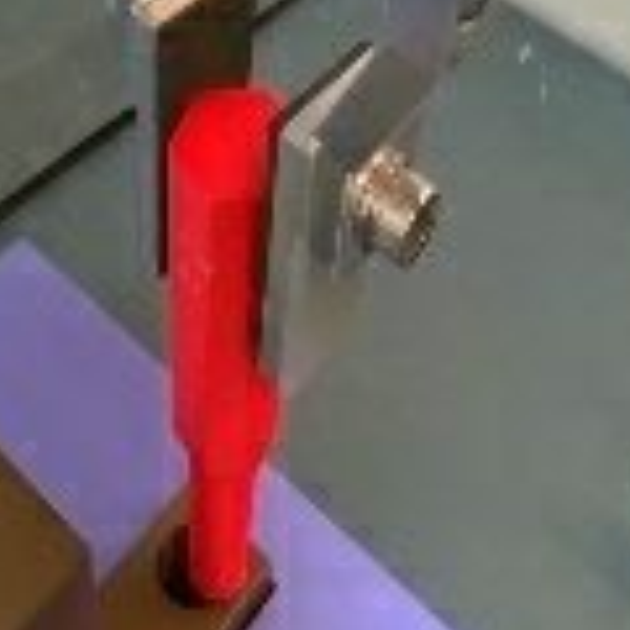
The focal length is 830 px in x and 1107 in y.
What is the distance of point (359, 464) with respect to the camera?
12.50 inches

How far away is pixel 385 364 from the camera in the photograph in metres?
0.349

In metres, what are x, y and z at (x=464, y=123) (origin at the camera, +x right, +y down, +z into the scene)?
(0.076, -0.073, 0.455)

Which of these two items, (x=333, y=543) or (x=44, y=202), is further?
(x=44, y=202)

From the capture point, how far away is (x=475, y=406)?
0.343 metres

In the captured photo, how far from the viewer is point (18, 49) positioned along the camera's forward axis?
0.372 meters

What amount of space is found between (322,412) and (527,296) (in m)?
0.111

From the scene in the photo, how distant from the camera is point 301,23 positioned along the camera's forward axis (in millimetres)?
490

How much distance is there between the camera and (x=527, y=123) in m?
0.462

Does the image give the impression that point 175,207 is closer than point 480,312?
Yes

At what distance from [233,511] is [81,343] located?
0.098 metres

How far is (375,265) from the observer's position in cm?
38.3

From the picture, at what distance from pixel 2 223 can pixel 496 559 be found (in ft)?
0.777

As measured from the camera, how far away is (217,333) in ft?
0.475

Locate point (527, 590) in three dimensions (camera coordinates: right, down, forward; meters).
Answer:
(0.074, 0.073, 0.297)

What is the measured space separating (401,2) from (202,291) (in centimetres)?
4.9

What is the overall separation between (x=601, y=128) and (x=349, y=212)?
38.6 cm

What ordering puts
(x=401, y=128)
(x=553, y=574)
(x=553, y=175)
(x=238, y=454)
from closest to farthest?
(x=401, y=128) < (x=238, y=454) < (x=553, y=574) < (x=553, y=175)

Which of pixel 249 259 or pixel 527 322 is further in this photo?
pixel 527 322

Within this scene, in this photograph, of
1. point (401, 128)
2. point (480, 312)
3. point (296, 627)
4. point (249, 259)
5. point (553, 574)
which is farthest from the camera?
point (480, 312)

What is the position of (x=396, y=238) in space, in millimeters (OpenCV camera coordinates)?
(10, -7, 114)

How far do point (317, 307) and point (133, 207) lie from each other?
266 mm

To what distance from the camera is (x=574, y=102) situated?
48.0cm
